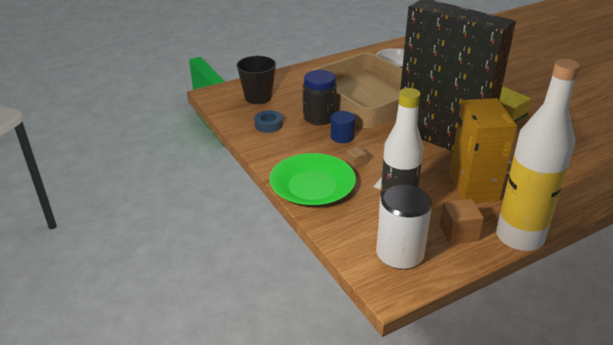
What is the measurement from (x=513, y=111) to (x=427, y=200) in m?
0.47

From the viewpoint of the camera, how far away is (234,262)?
1972mm

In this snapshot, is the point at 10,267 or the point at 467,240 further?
the point at 10,267

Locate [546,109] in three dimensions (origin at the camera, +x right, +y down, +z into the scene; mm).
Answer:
(329, -86, 824)

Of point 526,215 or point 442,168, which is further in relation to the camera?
point 442,168

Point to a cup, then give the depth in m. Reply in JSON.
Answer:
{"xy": [256, 82], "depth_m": 1.270}

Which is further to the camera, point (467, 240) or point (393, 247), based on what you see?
point (467, 240)

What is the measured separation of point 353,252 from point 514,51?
85.8cm

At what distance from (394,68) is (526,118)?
30.6cm

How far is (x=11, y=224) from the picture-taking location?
2131mm

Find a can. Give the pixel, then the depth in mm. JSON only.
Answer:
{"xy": [403, 226], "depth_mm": 853}

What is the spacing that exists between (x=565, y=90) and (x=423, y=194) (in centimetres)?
23.8

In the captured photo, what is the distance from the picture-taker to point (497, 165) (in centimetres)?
99.0

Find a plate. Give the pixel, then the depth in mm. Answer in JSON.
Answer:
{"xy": [312, 179], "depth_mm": 1085}

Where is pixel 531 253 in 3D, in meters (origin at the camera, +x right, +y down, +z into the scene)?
(0.350, 0.126, 0.935)

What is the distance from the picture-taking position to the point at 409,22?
108.5 cm

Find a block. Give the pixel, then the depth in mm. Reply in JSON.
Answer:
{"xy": [356, 157], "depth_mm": 1098}

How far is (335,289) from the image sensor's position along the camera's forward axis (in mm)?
1873

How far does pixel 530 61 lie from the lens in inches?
58.05

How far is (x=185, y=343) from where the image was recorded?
1709 millimetres

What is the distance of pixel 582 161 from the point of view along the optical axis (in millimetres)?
1131
